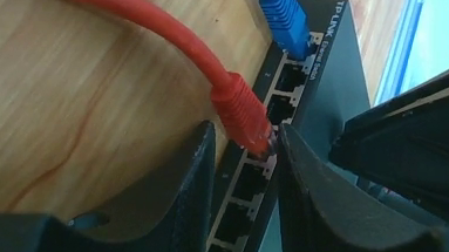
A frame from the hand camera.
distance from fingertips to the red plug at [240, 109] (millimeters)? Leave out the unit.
11
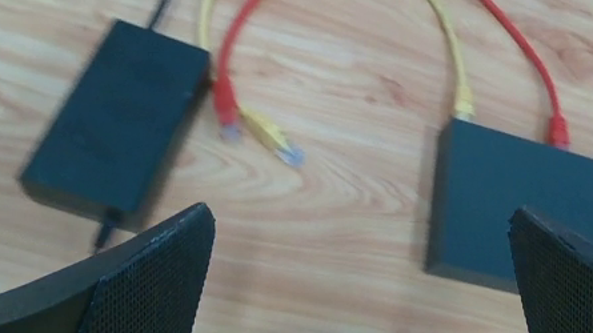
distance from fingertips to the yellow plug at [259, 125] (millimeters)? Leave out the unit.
182
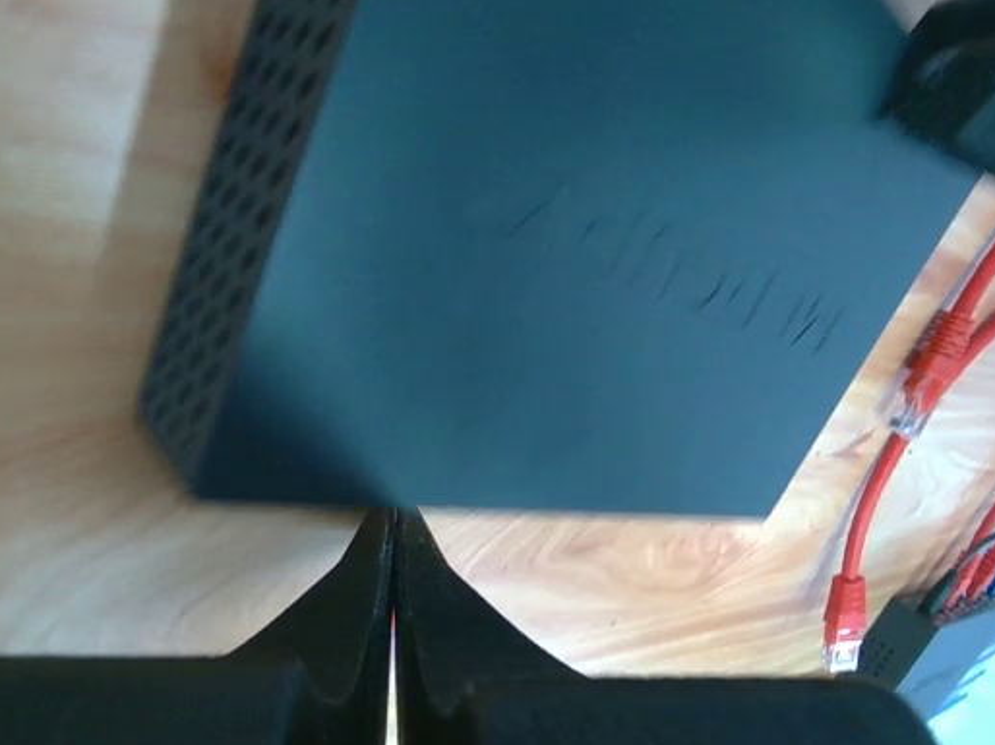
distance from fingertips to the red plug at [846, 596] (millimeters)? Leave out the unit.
241
